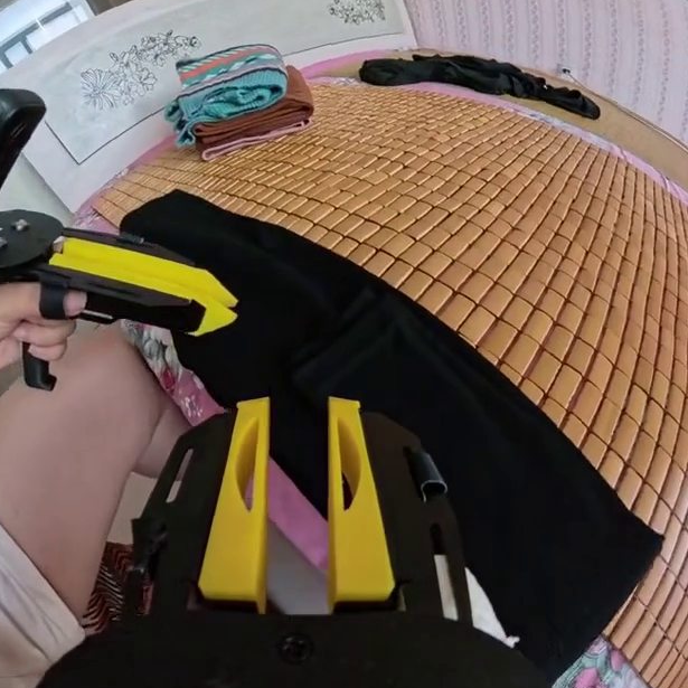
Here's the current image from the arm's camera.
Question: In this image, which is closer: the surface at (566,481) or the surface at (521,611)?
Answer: The surface at (521,611) is nearer the lens.

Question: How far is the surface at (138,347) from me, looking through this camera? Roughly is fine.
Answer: 341mm, roughly.

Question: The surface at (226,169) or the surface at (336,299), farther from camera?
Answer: the surface at (226,169)

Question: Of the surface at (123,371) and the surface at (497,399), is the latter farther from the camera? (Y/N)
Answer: N

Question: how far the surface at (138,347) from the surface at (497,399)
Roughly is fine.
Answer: ~396mm

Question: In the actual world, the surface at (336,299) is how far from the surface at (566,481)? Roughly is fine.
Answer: Roughly 252mm in a straight line.

